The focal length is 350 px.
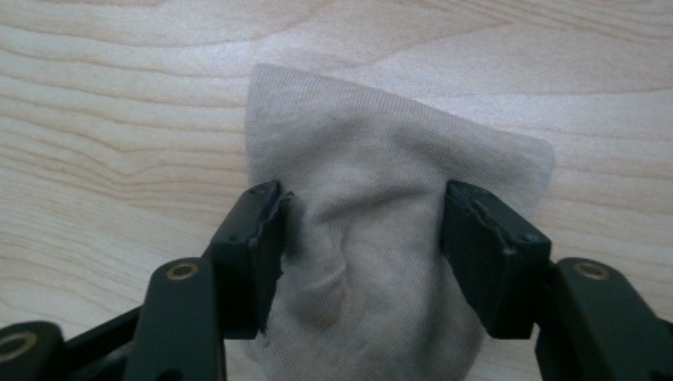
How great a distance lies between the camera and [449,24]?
4.39 inches

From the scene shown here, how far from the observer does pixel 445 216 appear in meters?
0.09

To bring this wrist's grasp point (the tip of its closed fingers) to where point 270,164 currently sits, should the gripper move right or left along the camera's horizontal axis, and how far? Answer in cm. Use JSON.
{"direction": "left", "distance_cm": 2.7}

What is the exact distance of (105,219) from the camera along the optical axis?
0.416ft

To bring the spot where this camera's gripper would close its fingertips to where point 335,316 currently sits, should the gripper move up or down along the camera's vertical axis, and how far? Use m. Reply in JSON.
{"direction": "down", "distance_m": 0.029}

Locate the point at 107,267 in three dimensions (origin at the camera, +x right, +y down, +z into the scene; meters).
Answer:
(-0.085, 0.029, 0.127)

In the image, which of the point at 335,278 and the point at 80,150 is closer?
the point at 335,278

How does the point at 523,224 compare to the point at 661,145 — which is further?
the point at 661,145

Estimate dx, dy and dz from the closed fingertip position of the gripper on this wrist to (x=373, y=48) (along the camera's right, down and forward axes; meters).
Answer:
(0.004, -0.054, 0.002)

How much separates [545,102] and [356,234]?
0.241 feet

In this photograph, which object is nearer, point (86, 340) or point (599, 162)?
point (86, 340)

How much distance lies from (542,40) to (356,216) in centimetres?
8.2

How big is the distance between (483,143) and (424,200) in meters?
0.02

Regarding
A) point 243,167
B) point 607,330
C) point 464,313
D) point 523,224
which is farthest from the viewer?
point 243,167

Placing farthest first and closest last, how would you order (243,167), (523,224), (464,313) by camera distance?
(243,167) > (464,313) > (523,224)

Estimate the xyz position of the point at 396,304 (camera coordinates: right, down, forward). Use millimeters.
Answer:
(17, 31, 95)

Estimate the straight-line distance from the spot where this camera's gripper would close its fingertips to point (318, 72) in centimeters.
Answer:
4.8

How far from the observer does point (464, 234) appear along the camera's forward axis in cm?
8.3

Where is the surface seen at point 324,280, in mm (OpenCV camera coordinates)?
(-3, 25, 96)

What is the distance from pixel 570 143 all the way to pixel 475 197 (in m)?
0.05

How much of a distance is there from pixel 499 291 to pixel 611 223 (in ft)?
0.22

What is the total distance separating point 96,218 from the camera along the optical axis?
0.13 meters

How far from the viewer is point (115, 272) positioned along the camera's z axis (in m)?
0.13

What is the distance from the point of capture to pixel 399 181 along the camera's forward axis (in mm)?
94

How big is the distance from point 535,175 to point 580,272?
4.1 centimetres

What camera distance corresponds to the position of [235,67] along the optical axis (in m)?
0.12

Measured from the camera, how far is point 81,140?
0.418 feet
